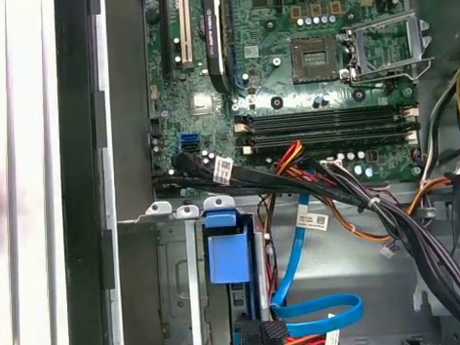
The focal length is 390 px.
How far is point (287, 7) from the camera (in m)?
0.36
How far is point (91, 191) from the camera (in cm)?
20.4
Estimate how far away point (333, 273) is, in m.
0.36
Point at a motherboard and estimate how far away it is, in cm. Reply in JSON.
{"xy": [276, 49], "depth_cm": 36.1}
